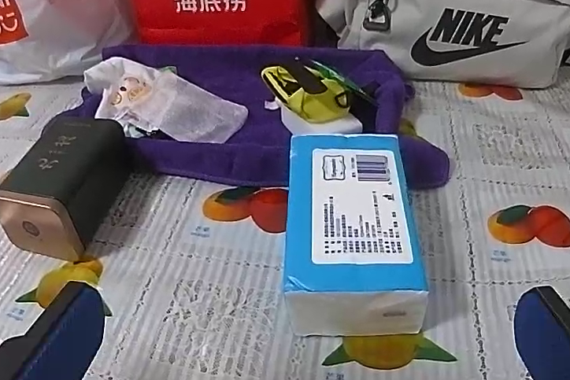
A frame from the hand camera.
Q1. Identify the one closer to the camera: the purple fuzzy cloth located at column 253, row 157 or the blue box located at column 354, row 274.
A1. the blue box

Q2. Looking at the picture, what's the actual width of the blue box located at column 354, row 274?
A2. 8.7 centimeters

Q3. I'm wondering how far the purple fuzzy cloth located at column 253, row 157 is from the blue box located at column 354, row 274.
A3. 17.1 centimeters

